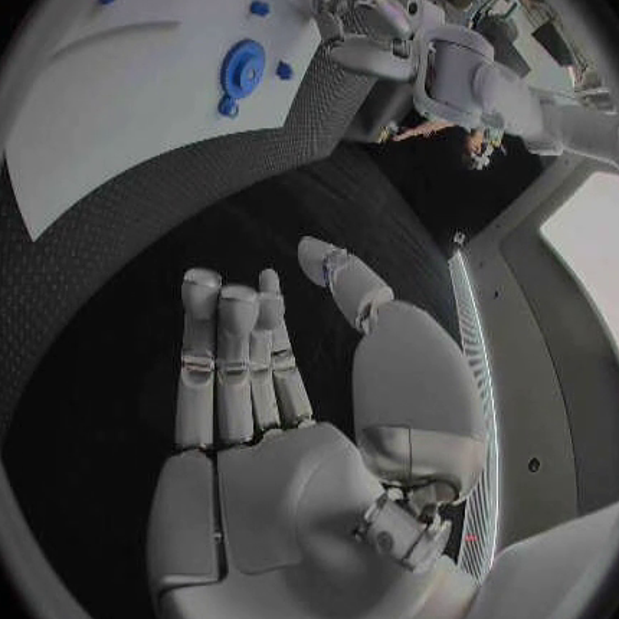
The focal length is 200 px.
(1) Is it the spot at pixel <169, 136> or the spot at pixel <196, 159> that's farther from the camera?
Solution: The spot at pixel <196, 159>
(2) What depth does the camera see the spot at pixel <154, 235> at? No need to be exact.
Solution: About 0.23 m
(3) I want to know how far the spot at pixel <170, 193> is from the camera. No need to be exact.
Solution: About 0.21 m
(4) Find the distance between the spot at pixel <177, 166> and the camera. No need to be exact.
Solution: About 0.19 m
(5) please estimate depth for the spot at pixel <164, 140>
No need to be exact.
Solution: About 0.15 m
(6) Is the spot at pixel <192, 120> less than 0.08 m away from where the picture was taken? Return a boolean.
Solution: False
